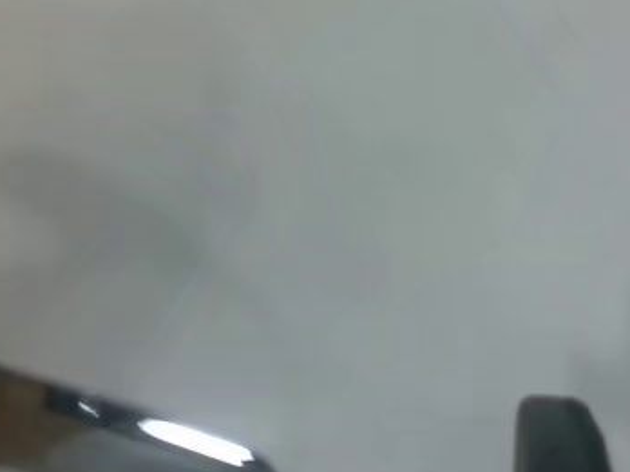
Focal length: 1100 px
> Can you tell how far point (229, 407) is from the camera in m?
0.522 m
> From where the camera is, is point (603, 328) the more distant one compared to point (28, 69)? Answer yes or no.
no
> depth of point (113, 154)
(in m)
0.539 m
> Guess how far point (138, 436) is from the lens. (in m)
0.540 m
